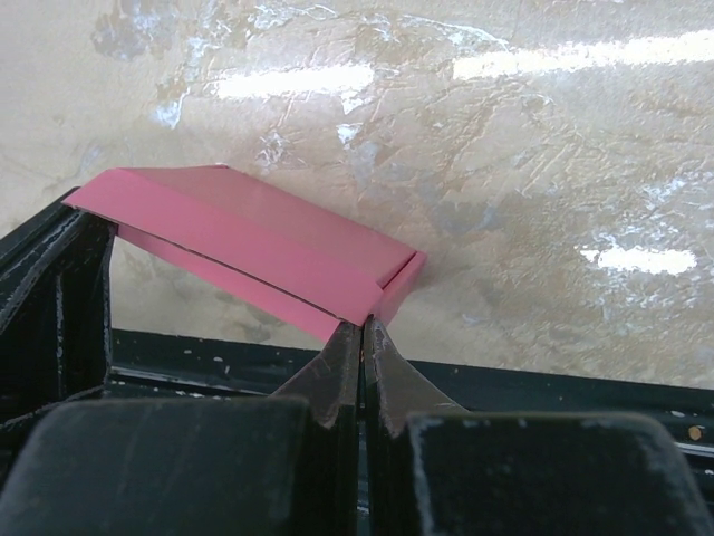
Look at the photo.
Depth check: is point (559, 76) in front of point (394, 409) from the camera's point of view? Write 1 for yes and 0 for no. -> 0
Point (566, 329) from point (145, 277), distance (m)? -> ~0.258 m.
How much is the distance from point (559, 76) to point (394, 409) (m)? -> ~0.175 m.
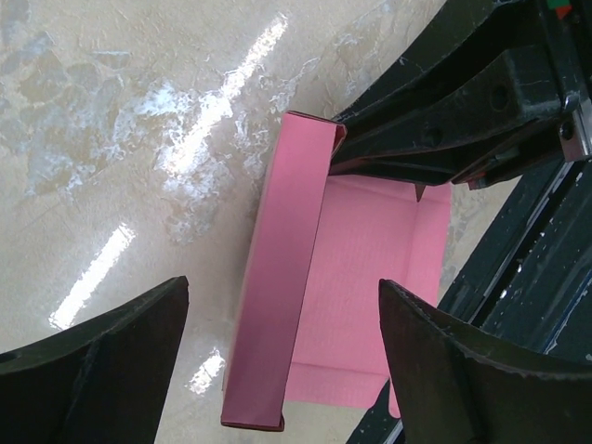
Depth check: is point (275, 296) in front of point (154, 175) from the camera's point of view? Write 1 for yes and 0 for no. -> 1
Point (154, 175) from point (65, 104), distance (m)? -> ~0.062 m.
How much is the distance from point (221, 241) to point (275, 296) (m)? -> ~0.104 m.
